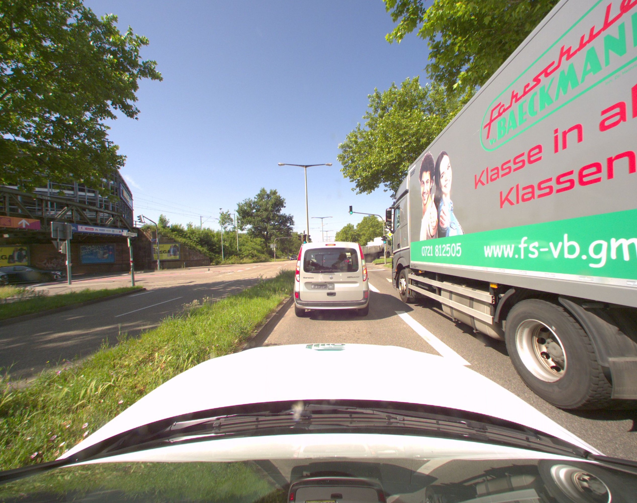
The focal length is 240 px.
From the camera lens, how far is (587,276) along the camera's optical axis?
82.3 inches

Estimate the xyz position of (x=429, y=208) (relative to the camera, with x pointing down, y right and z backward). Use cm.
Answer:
(-89, 233, -508)

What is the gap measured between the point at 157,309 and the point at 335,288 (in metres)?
6.19

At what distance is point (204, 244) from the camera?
45.7 m

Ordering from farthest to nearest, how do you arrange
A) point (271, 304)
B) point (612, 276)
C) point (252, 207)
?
point (252, 207) > point (271, 304) > point (612, 276)

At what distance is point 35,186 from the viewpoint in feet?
39.0

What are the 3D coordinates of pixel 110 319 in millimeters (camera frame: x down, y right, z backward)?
(1851, -5787, -6863)

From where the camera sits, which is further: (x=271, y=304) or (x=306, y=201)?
(x=306, y=201)

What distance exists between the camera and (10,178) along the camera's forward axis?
35.6 feet

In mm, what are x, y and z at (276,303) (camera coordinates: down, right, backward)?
(1332, -1099, -6406)

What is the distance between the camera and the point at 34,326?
21.5 ft

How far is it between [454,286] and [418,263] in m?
1.66

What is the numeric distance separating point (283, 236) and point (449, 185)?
6778cm

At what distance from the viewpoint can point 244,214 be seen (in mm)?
70721

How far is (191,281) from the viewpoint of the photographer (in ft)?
58.6

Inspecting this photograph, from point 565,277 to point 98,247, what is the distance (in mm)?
47120

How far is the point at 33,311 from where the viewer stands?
7.94 meters

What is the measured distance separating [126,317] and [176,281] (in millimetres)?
12824

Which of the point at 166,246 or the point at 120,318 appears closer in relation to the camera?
the point at 120,318

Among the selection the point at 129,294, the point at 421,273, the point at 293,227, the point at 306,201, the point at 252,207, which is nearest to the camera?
the point at 421,273

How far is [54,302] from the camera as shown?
9.07m

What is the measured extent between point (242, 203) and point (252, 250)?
30.1 m

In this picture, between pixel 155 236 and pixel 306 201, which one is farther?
pixel 155 236
